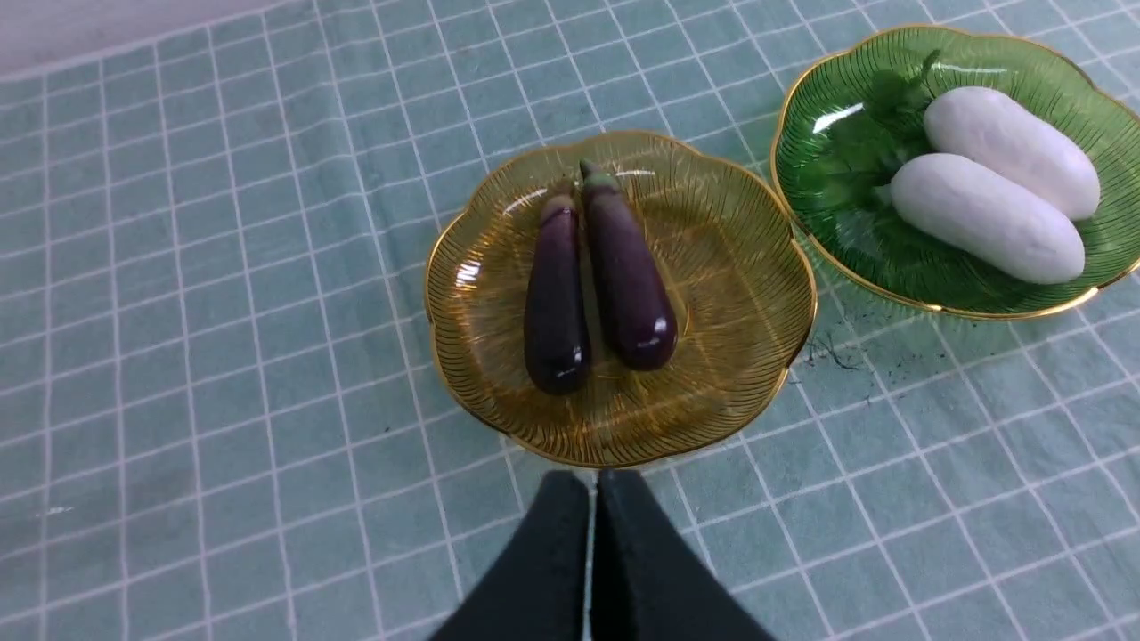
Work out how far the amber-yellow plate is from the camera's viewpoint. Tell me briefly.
Around 20.5 in.
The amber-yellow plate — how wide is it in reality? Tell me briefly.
Maybe 9.7 in.
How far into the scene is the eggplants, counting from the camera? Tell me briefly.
19.8 in.
